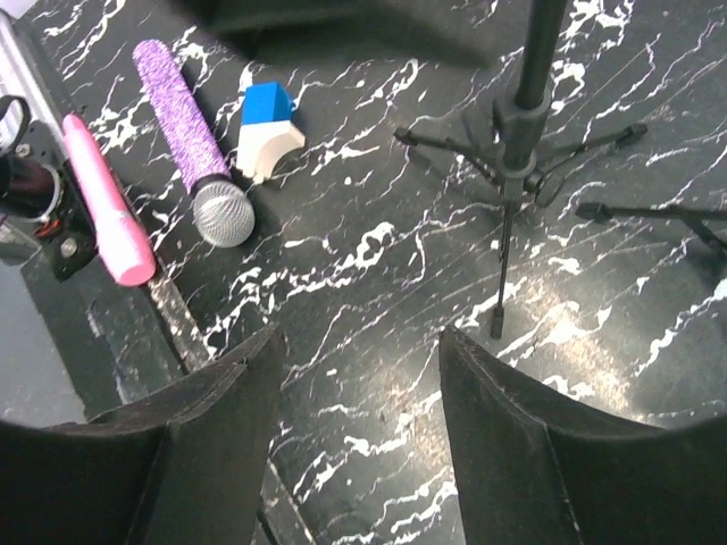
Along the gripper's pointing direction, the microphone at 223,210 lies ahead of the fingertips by 0.20 m.
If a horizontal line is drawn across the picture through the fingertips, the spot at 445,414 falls below it.
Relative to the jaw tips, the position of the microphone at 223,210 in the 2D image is higher.
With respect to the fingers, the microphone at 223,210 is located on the left.
